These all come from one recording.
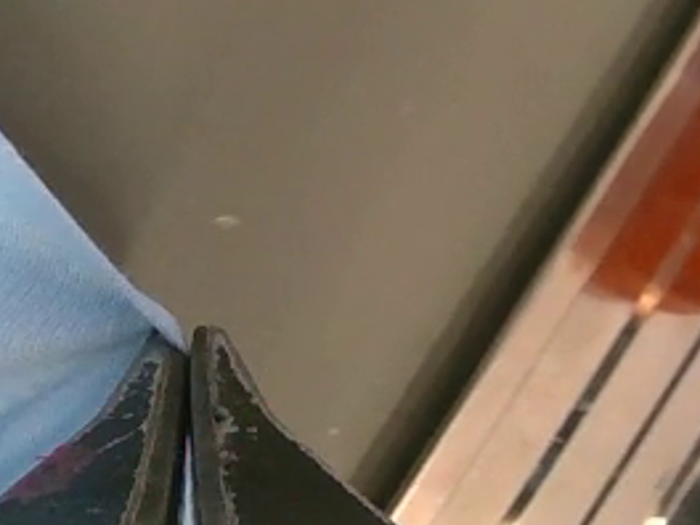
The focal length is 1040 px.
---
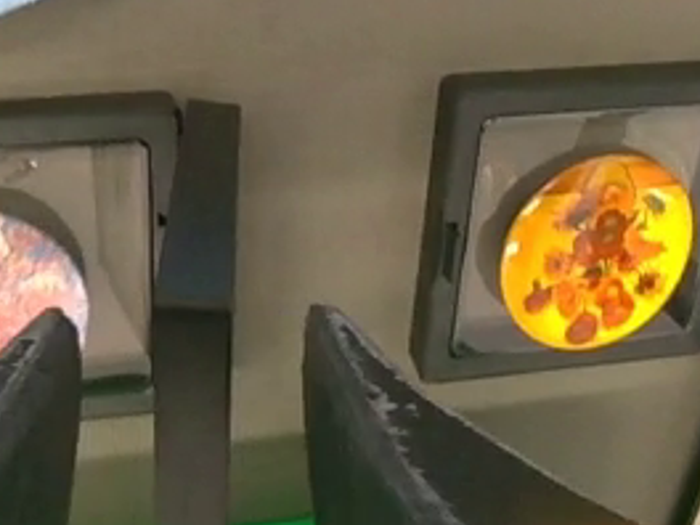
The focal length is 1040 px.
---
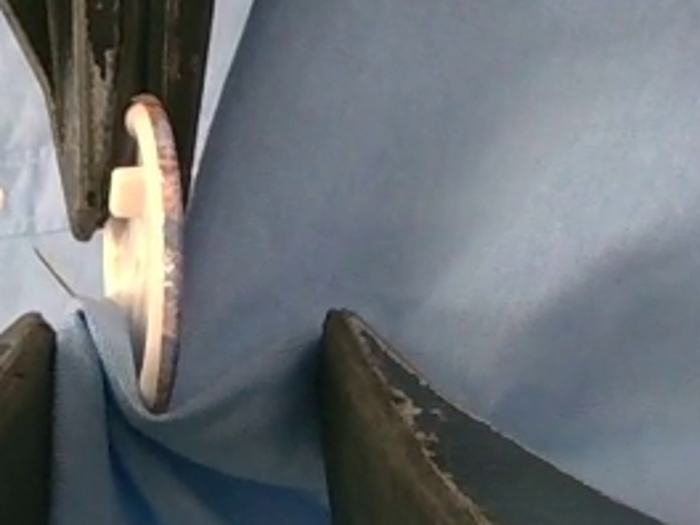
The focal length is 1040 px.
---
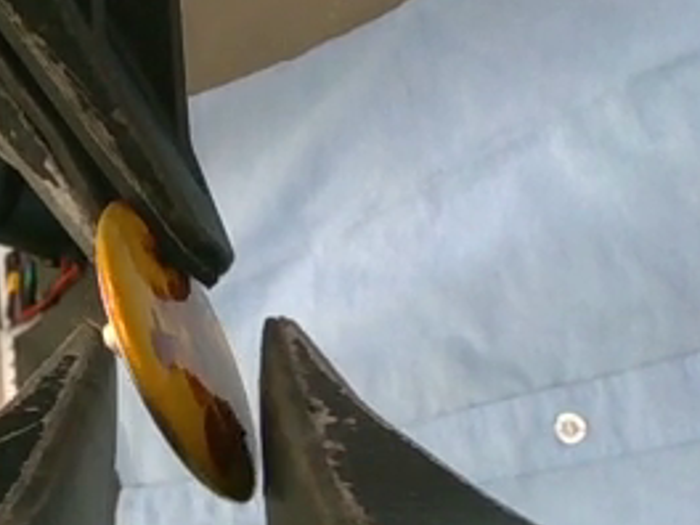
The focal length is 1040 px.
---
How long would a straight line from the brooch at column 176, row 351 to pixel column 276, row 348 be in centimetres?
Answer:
1.3 cm
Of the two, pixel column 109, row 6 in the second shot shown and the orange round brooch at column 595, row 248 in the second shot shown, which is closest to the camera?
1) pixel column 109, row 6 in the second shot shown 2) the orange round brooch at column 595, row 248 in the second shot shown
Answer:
1
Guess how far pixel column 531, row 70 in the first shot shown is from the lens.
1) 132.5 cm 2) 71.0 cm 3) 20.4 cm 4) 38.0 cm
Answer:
3
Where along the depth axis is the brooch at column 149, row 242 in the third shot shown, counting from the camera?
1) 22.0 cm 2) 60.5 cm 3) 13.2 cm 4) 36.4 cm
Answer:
3
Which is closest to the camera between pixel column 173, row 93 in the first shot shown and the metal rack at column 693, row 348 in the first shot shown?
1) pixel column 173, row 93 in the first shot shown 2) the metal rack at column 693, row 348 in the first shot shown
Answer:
1
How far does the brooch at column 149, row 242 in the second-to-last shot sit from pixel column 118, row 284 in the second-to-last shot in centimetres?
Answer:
1.2 cm
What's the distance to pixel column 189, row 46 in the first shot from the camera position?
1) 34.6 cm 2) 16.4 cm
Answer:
2
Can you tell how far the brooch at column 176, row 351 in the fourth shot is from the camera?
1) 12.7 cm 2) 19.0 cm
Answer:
1
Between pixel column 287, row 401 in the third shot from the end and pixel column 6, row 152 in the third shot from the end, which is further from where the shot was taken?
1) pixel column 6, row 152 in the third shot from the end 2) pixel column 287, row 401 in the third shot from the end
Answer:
2
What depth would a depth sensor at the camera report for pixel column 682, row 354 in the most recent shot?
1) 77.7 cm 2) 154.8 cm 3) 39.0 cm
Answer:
3
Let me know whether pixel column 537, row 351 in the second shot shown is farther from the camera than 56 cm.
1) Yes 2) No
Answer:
2
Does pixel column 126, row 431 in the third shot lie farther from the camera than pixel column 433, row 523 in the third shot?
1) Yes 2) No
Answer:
1
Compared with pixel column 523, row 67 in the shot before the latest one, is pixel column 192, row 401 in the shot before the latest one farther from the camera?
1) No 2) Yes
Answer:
1
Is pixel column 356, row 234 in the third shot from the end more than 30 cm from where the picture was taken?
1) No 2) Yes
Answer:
1
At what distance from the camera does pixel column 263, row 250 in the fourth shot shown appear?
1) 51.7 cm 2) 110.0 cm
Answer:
1
